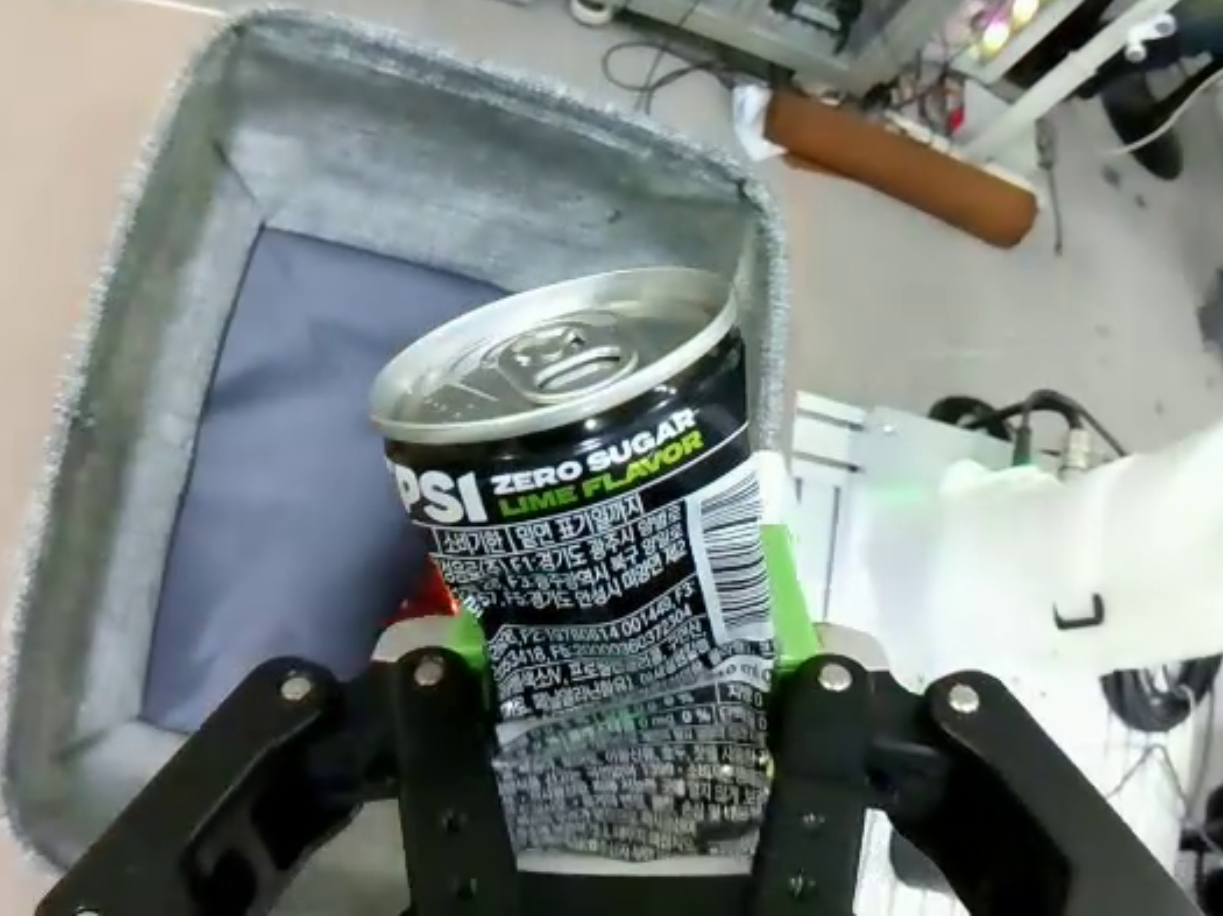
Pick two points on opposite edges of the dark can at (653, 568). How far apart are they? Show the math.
Actual span: about 4.1 cm
Edges: (459, 602), (762, 550)
Span in pixels = sqrt((762 - 459)^2 + (602 - 550)^2) = 307 px
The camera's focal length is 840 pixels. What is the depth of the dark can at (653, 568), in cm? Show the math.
Distance from the camera = focal length * actual span / span in pixels = 840 * 4.1 / 307 = 11.2 cm
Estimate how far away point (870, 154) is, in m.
1.242
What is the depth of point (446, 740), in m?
0.096
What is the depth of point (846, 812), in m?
0.083
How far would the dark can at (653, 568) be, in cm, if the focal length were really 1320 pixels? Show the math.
Distance from the camera = focal length * actual span / span in pixels = 1320 * 4.1 / 307 = 17.6 cm
